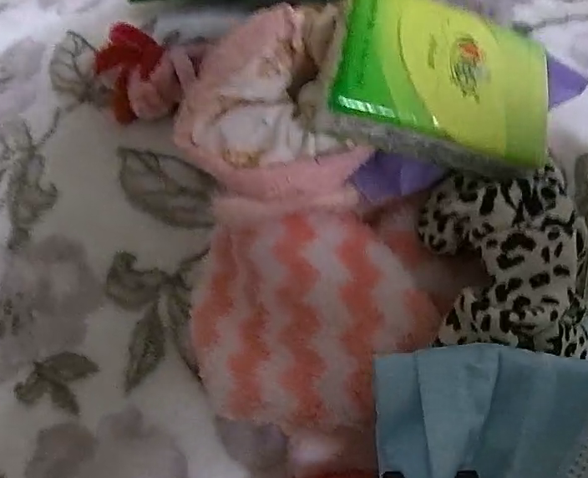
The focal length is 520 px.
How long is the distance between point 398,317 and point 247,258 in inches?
1.95

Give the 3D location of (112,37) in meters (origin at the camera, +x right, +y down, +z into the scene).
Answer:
(-0.080, -0.087, 0.198)

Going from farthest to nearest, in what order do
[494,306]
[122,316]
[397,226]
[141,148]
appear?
1. [141,148]
2. [122,316]
3. [397,226]
4. [494,306]

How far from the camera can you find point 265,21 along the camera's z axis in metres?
0.15

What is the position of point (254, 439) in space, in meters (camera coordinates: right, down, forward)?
(-0.015, 0.063, 0.157)

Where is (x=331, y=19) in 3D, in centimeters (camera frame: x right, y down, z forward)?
(0.8, -7.2, 15.7)

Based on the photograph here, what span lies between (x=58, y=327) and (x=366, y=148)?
126 mm

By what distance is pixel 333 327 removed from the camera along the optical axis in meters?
0.14

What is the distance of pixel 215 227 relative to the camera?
0.595 feet

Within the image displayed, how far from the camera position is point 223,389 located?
0.15 m

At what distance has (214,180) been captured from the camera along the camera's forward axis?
0.19 meters

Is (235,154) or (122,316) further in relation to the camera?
(122,316)

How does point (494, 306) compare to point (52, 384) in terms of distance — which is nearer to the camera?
point (494, 306)

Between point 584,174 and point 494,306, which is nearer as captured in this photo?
point 494,306

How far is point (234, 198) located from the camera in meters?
0.14

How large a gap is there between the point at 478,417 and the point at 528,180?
2.71 inches

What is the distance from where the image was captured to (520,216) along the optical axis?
0.13 m

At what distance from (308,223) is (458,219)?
0.04 m

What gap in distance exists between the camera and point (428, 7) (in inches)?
5.17

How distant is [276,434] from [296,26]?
12.9cm

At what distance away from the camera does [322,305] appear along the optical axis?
5.62 inches

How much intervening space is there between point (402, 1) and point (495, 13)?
11.6cm

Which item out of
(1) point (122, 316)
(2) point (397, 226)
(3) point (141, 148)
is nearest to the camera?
(2) point (397, 226)
